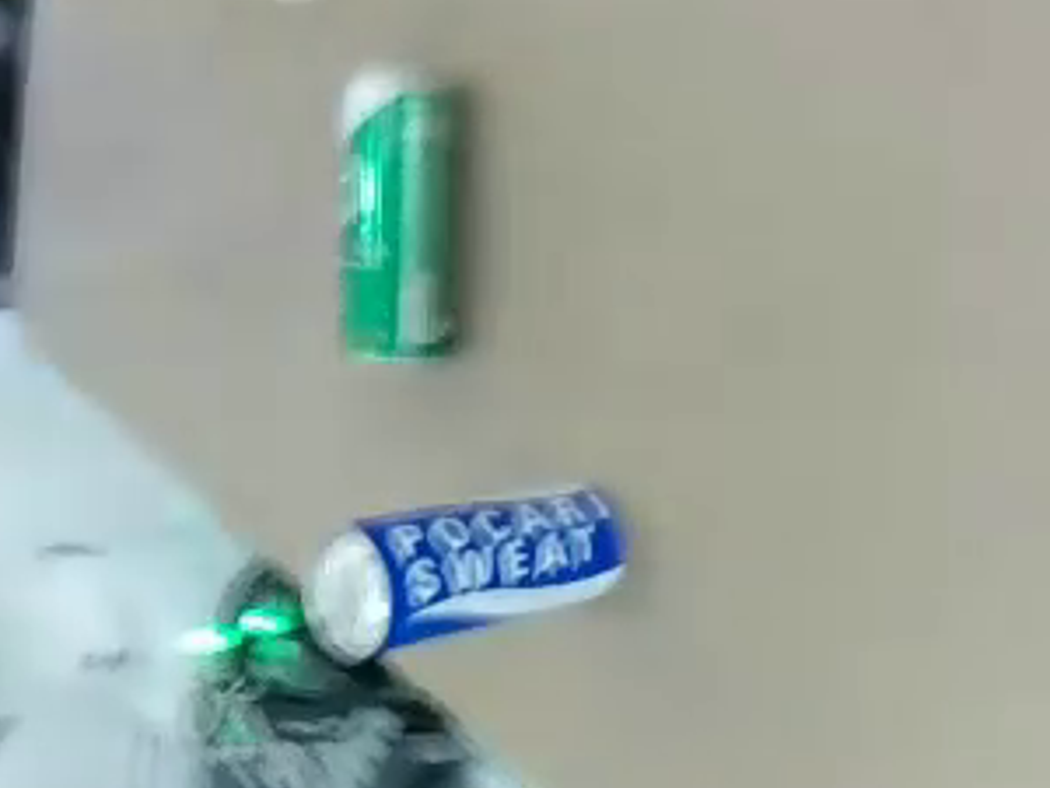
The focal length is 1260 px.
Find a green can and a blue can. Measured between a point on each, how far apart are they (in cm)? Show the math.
Green can: at (400, 113), depth ≈ 53.7 cm
Blue can: at (414, 576), depth ≈ 47.3 cm
Difference across the image ≈ 20.5 cm
Depth difference = 53.7 − 47.3 = 6.4 cm
Straight-line distance = √(difference across the image² + depth difference²) = √(20.5² + 6.4²) = 21.5 cm
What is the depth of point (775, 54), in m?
0.429
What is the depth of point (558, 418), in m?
0.558
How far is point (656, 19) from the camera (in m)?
0.468
